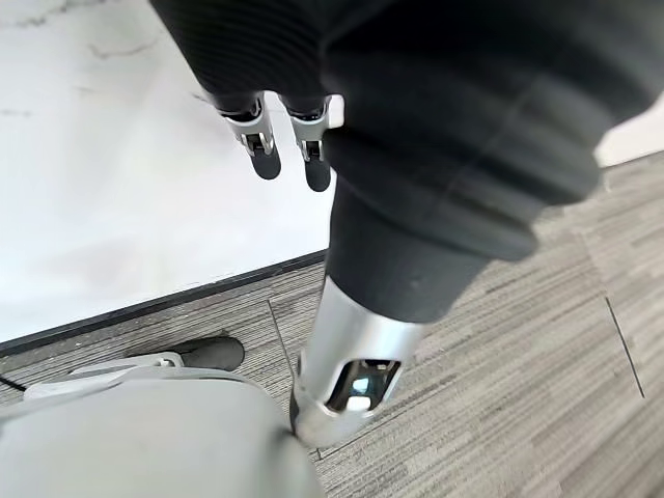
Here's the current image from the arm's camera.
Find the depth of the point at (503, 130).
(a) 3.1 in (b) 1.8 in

(b)

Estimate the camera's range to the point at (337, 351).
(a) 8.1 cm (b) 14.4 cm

(a)

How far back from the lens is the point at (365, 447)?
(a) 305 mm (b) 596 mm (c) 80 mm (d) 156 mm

(b)

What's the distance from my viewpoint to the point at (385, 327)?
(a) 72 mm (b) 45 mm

(a)

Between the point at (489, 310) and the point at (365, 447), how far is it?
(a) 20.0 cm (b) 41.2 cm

(b)

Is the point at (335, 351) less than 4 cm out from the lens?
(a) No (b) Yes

(a)

